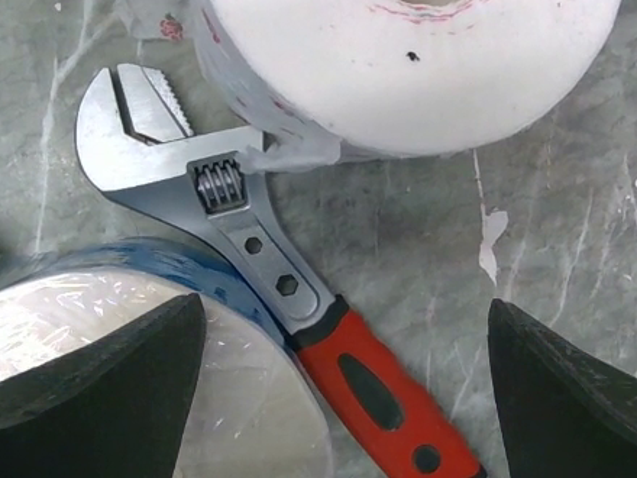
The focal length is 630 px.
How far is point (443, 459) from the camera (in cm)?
27.2
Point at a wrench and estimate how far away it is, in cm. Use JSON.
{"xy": [164, 170], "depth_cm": 23.2}
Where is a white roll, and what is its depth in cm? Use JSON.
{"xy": [407, 6], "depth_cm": 14.8}
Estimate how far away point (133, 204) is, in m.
0.232
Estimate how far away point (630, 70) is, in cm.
29.5
